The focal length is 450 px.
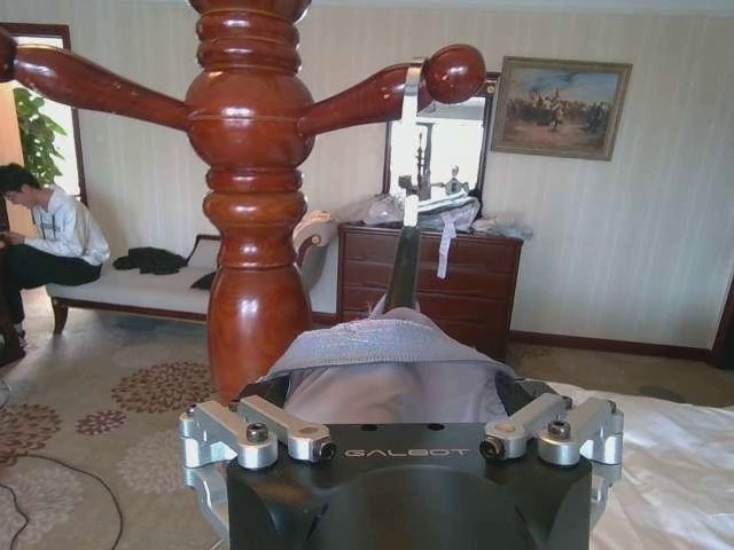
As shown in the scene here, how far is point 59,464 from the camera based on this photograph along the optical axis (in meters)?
1.892

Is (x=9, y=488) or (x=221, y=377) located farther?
(x=9, y=488)

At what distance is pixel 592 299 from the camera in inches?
133.83

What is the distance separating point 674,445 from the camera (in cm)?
124.3

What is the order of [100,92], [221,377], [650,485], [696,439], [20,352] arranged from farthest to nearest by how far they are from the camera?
[20,352] > [696,439] > [650,485] > [221,377] > [100,92]

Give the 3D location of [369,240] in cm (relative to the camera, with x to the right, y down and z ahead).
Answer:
(0.2, -26.6, 296.8)

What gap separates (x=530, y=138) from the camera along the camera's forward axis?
3.135 m

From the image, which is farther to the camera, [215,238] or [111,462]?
[215,238]

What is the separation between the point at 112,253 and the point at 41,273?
89.9 centimetres

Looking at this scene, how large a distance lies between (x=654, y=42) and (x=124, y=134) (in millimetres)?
3815

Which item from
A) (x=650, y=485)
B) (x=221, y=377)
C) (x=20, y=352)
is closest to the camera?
(x=221, y=377)

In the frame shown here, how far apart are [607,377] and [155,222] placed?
3.590m

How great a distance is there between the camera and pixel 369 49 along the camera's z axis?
3.128m

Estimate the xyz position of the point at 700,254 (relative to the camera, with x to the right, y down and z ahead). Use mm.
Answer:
(2374, -185, 3217)

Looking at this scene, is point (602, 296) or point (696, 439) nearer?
point (696, 439)

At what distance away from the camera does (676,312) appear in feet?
10.972

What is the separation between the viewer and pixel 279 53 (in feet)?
0.934

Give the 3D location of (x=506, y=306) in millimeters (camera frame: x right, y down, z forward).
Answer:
(903, 171, 2979)

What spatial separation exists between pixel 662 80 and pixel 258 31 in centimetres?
354.7

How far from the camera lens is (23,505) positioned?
5.487 ft

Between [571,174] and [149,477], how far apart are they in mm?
3112

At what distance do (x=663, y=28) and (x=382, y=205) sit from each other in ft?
6.995

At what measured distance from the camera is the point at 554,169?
3.185 m
